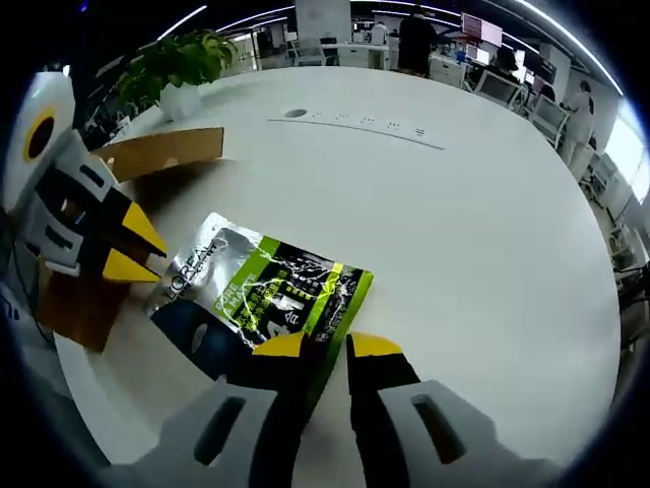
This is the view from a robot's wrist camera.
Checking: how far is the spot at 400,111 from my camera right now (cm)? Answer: 33 cm.
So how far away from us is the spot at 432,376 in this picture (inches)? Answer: 4 in.
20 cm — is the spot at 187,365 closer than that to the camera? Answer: yes
